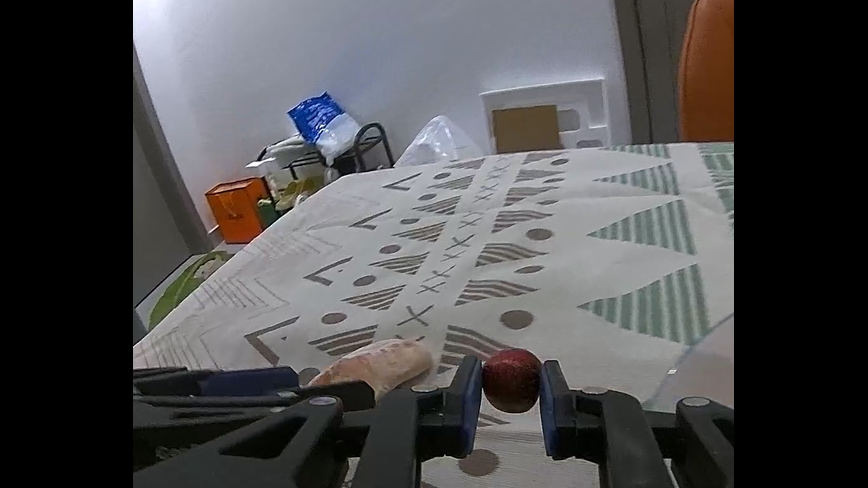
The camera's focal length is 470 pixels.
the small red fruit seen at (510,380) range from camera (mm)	124
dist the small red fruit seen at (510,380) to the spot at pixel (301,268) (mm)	324
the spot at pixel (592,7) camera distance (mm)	1388
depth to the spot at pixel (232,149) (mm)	2437
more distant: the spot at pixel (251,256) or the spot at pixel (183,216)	spot at pixel (183,216)
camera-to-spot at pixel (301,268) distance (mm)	415
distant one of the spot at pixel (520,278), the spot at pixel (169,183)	spot at pixel (169,183)
